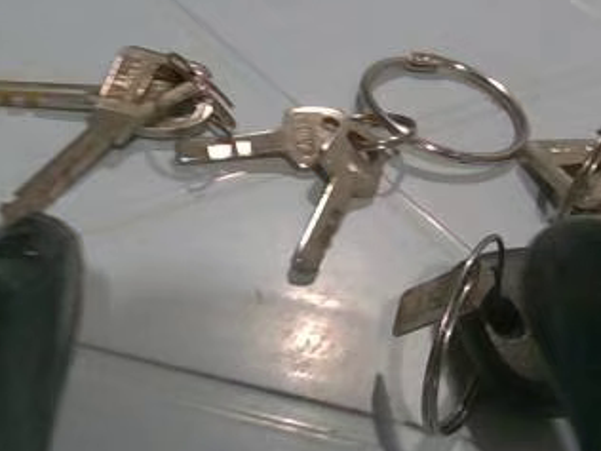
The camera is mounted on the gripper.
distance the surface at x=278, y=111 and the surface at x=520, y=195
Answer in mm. 52
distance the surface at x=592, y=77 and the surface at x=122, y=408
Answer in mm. 143
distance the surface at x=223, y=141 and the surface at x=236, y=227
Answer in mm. 23
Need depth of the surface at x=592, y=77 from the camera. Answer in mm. 195
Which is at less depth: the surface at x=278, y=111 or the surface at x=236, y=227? surface at x=236, y=227
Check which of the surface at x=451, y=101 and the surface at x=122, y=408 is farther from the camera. surface at x=451, y=101
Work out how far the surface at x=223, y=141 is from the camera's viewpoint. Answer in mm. 156
